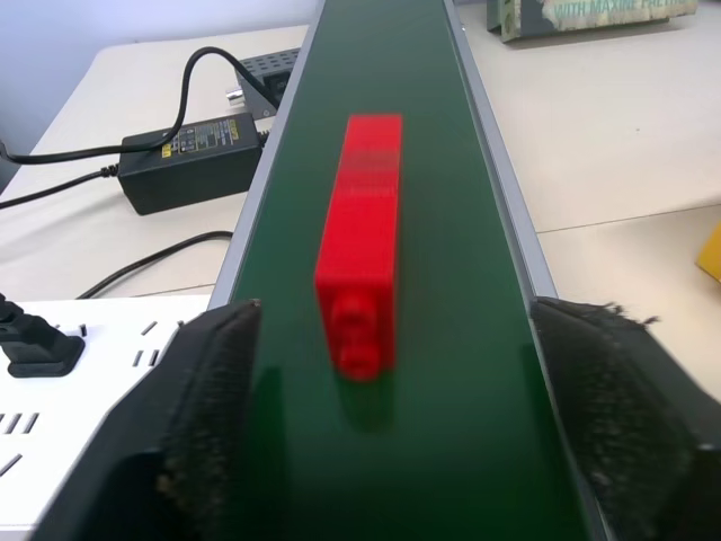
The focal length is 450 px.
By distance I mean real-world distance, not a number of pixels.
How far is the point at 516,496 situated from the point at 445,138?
0.453 feet

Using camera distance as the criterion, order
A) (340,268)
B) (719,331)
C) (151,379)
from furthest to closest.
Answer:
(719,331)
(340,268)
(151,379)

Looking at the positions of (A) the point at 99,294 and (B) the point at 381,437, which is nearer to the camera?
(B) the point at 381,437

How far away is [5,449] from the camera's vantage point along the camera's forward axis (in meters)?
0.153

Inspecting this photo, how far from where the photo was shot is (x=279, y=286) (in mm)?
132

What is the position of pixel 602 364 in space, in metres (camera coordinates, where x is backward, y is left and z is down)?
(-0.074, -0.040, 0.016)

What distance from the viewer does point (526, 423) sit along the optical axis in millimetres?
96

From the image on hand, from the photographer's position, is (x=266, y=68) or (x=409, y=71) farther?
(x=266, y=68)

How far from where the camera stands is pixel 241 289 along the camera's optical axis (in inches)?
5.24

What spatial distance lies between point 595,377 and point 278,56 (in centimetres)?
34.3

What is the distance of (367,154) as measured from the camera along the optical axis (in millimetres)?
126

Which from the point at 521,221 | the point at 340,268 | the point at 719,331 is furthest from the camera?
the point at 719,331

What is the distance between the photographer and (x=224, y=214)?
285 millimetres

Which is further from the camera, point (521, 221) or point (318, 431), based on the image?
point (521, 221)

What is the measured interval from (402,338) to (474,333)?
0.061 ft

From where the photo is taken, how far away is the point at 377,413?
4.01 inches

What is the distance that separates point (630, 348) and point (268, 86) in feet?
1.048

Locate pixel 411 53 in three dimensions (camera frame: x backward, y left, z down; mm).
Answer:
(-244, -28, -121)

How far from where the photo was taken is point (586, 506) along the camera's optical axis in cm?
8.2

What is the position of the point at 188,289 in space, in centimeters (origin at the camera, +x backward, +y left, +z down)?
(-24.1, 9.3, 0.9)

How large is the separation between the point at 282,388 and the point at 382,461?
3.0cm

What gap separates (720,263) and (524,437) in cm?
17.3

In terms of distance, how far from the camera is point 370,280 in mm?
92
